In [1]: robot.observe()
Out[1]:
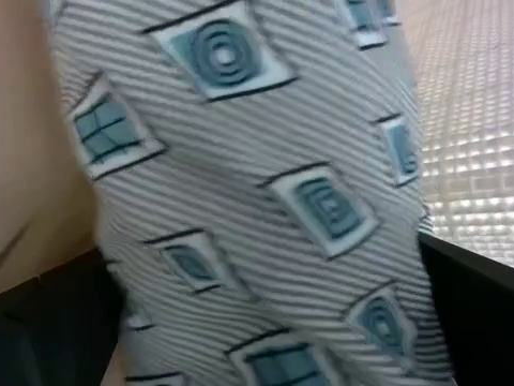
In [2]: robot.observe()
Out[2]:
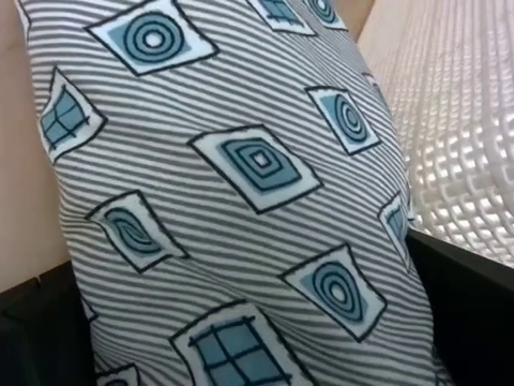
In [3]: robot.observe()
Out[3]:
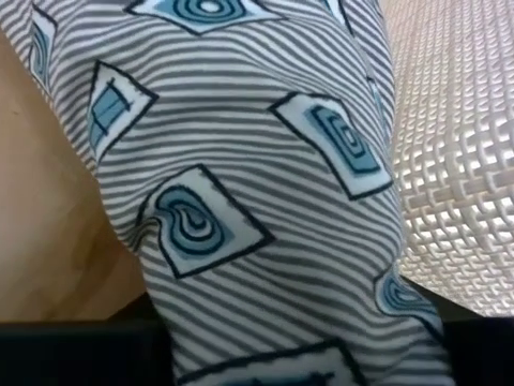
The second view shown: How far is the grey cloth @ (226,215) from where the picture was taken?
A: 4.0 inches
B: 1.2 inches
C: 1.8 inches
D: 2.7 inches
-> D
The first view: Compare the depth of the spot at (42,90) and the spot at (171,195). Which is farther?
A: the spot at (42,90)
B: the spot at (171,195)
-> A
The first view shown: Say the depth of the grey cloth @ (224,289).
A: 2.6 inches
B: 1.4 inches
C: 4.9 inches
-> A
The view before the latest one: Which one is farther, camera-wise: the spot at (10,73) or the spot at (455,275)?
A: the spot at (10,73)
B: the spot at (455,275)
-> A
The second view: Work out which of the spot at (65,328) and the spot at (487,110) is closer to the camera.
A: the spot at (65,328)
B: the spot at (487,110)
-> A
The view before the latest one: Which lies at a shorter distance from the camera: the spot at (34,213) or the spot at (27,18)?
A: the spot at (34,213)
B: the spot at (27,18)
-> B
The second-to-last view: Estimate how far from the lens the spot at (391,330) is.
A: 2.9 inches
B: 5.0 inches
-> A
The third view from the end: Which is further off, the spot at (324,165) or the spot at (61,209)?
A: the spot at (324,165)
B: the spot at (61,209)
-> B
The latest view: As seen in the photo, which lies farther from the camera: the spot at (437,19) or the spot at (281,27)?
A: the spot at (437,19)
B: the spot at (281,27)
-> A
